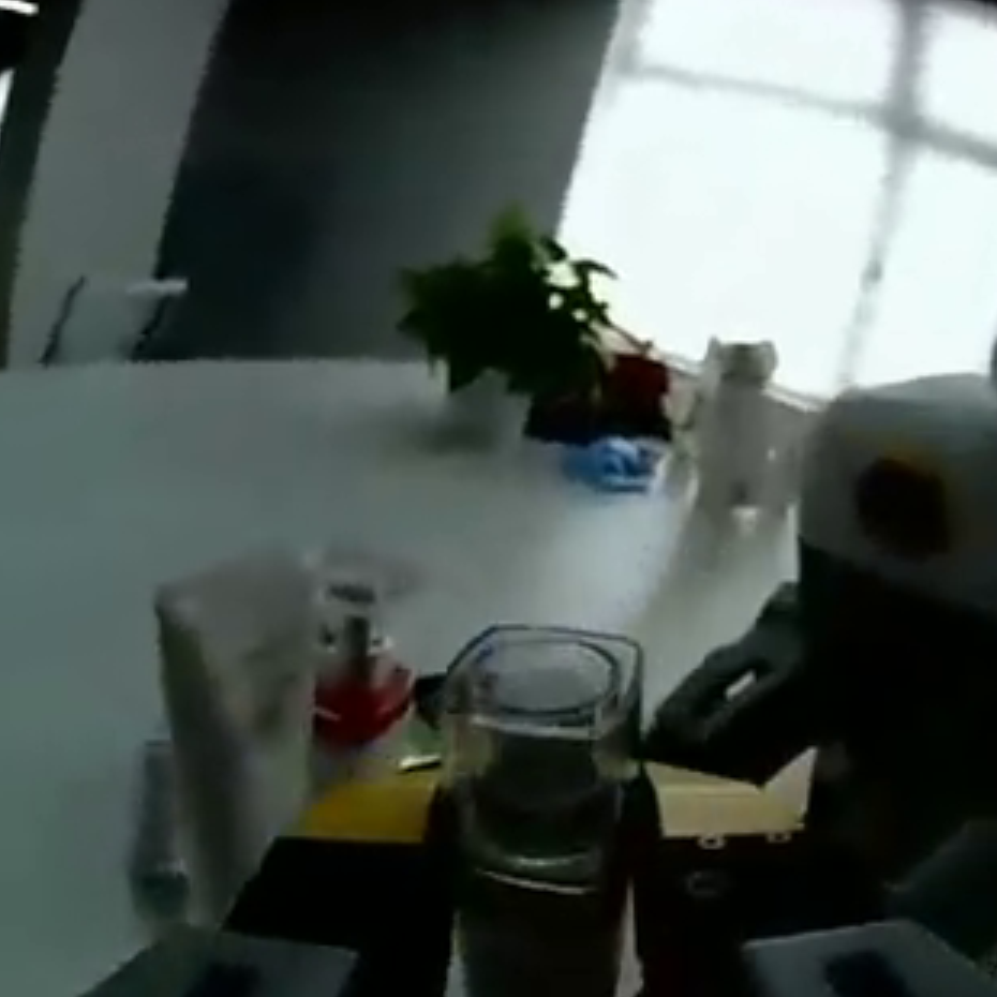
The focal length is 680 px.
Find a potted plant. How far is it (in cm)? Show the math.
Position in the image: (516, 320)
Opposite edges: (480, 258), (564, 402)
Span in the image = √((564 − 480)² + (402 − 258)²) = 167 px
True span ≈ 27.6 cm
Depth = focal length × true span / span in the image = 680 × 27.6 / 167 = 112.4 cm
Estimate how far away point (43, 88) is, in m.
1.740
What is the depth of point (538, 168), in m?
2.385
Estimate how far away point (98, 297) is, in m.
1.001
